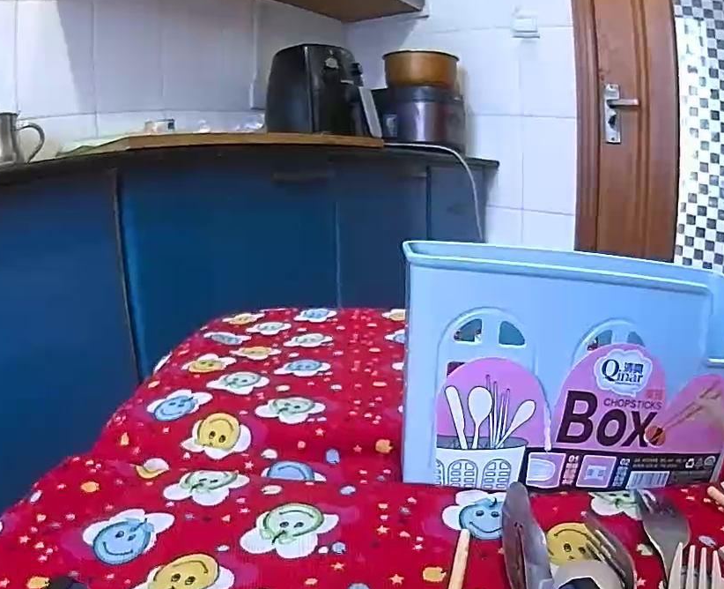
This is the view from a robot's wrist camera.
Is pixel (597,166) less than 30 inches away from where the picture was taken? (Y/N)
N.
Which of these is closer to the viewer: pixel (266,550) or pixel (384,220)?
Pixel (266,550).
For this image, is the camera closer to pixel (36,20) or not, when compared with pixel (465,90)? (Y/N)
Y.
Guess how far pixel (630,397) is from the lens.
9.1 inches.
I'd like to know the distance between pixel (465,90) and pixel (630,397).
63.4 inches.
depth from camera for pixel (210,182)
31.6 inches.
